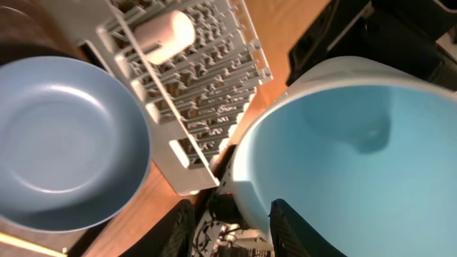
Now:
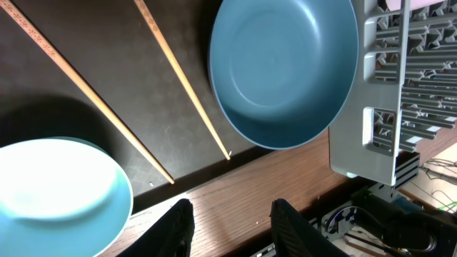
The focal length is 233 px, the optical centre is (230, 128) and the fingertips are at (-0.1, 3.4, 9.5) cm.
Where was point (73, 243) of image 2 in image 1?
out of view
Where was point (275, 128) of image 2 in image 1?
[101, 199]
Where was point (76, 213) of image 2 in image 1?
out of view
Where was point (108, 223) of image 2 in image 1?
out of view
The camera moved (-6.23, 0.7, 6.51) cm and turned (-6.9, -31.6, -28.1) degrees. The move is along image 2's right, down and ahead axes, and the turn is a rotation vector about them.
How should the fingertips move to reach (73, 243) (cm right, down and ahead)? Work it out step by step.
In image 1: out of view, so can't triangulate
Estimated depth ≈ 21.4 cm
Right of the camera ≈ -14.6 cm
Down from the camera ≈ 10.7 cm
Offset = (right, down, depth) - fingertips = (-14.6, 10.7, 21.4) - (-0.1, 3.4, 9.5) = (-14.5, 7.3, 11.9) cm
Between the fingers? no
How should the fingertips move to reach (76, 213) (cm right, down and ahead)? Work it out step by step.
In image 1: out of view, so can't triangulate
Estimated depth ≈ 23.3 cm
Right of the camera ≈ -15.7 cm
Down from the camera ≈ 8.5 cm
Offset = (right, down, depth) - fingertips = (-15.7, 8.5, 23.3) - (-0.1, 3.4, 9.5) = (-15.6, 5.1, 13.8) cm
Between the fingers? no
